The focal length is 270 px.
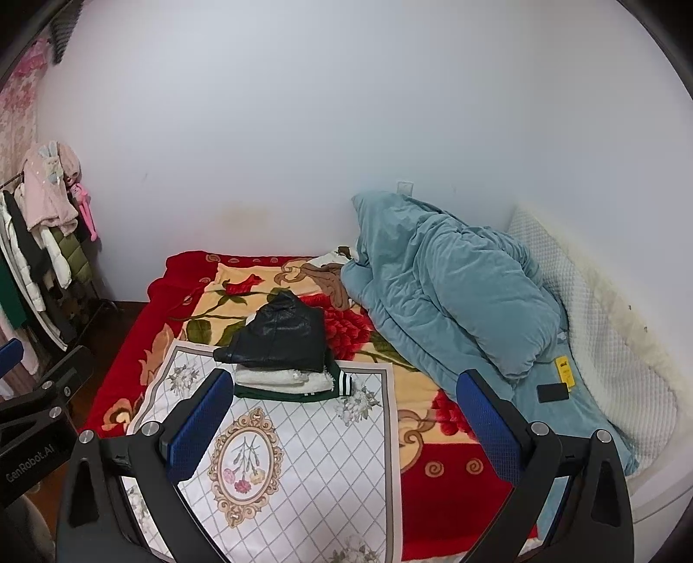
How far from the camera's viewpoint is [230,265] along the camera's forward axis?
1323mm

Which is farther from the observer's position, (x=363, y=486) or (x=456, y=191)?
(x=456, y=191)

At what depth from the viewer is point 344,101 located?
951 mm

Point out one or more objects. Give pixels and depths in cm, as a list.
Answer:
- red floral blanket (433, 471): 61.0 cm
- mat (303, 455): 63.5 cm

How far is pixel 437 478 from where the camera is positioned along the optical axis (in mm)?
591

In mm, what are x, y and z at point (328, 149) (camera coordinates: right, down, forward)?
(-92, -663, 1087)

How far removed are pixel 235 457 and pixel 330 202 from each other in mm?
1153

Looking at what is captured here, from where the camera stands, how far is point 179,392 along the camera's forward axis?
0.720 meters

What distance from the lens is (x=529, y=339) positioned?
66.2 cm

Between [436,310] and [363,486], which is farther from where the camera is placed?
[436,310]

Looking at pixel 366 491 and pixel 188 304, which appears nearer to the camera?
pixel 366 491

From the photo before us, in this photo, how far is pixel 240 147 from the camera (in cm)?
103.1

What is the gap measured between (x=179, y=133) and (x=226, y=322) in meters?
0.977

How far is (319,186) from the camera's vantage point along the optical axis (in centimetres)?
119.3

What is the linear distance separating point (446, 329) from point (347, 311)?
17.74 inches

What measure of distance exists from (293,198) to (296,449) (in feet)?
3.565

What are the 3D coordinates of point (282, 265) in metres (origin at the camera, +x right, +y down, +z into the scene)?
(-0.355, -0.142, 1.368)

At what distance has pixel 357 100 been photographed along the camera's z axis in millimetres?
949
